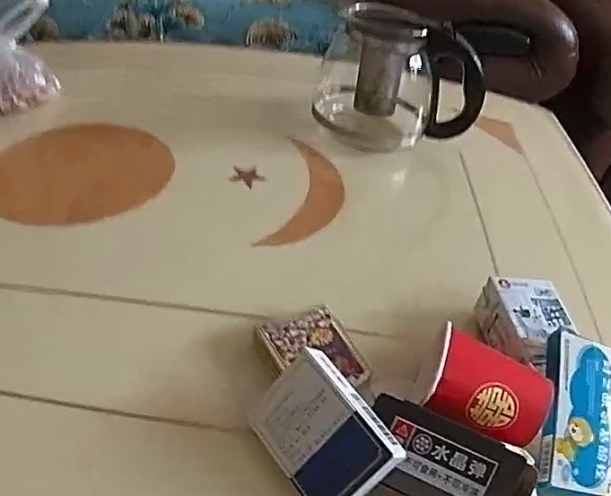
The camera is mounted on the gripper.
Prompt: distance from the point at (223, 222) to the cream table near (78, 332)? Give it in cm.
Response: 17.1 cm

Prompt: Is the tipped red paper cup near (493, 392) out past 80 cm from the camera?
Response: no

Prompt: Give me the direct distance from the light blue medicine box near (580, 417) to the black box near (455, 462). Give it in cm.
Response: 11.2 cm

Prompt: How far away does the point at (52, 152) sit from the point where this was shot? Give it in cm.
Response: 56.0 cm

